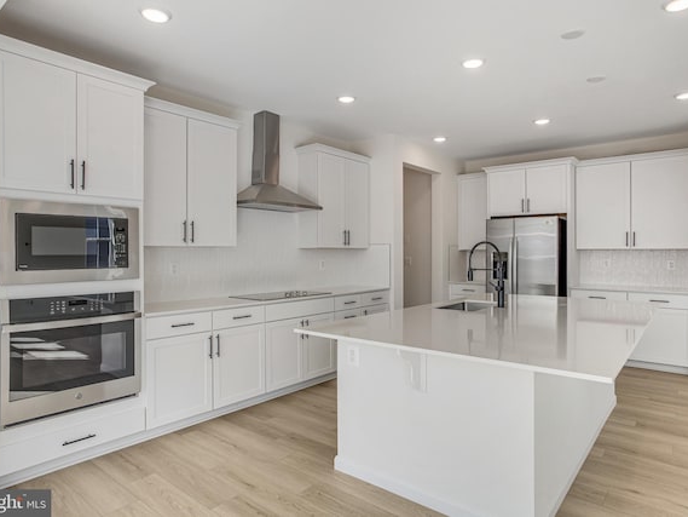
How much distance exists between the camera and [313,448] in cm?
289

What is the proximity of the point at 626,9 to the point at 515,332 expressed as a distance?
5.94 ft

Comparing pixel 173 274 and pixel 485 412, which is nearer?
pixel 485 412

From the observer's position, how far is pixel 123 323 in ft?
9.30

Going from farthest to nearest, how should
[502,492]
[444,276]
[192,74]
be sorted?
[444,276] > [192,74] > [502,492]

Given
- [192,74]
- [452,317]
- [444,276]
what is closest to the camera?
[452,317]

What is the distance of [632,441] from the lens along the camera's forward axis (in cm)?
295

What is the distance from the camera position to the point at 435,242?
6.02 meters

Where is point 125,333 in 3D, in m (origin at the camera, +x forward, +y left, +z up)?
(2.84, 1.36, -0.47)

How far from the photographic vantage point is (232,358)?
346cm

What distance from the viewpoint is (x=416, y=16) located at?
2452 millimetres

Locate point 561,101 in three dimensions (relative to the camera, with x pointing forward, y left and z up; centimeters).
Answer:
(379, -185, 134)

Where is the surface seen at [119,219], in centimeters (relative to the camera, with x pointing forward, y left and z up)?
(282, 139, 24)

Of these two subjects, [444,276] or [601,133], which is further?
[444,276]

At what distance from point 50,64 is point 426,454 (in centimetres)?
291

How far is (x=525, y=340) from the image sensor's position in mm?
1955

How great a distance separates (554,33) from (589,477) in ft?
8.35

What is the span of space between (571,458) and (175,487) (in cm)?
211

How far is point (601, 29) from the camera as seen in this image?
257 centimetres

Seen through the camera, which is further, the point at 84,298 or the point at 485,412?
the point at 84,298

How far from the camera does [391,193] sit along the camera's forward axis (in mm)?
4966

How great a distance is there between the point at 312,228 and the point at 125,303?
214cm

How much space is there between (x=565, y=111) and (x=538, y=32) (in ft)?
5.70
